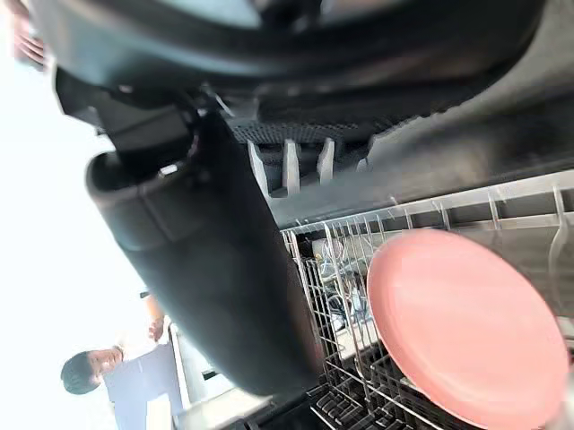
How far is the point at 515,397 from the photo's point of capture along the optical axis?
0.242 meters

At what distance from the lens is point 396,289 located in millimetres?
334

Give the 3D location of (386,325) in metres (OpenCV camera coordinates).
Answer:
(0.123, 0.137, 0.351)

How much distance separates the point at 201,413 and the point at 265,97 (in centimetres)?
66.4

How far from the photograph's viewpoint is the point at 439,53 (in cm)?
7.0

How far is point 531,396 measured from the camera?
22.7 cm

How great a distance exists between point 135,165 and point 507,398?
0.351 metres

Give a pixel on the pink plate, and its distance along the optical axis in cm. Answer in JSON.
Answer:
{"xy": [467, 327], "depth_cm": 27.3}

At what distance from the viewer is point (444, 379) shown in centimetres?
31.2

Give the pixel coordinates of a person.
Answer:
[89, 371]

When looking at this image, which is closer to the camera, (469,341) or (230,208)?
(230,208)

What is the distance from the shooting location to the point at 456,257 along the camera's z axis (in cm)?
24.9

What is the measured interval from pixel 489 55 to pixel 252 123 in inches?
3.26

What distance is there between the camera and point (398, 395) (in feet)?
1.540

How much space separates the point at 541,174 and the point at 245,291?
0.641ft

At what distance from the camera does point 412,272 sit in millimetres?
306

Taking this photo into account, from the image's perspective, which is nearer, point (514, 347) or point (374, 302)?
point (514, 347)

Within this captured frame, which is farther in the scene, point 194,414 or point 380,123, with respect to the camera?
point 194,414

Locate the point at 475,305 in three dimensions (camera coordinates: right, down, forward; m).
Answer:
(0.175, 0.082, 0.258)
